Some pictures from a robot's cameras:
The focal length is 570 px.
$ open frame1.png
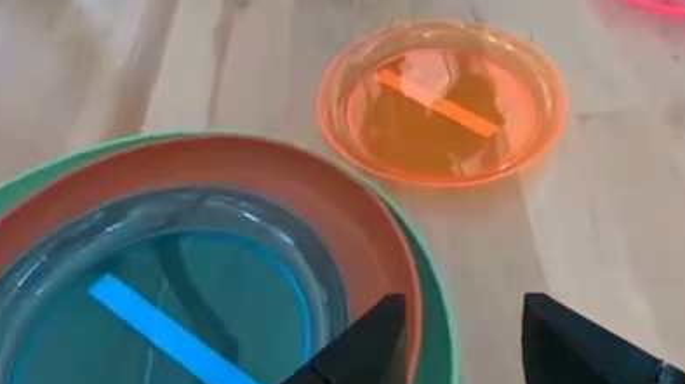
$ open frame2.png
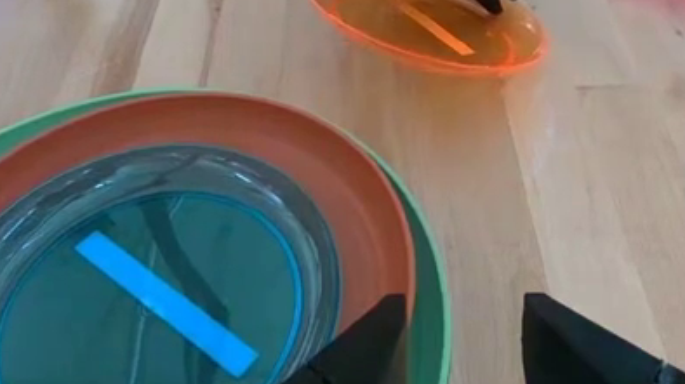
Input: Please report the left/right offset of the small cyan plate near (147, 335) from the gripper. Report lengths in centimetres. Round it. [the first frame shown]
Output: Left 12 centimeters
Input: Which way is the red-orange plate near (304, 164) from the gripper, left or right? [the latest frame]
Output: Left
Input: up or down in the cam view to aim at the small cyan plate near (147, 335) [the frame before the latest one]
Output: Down
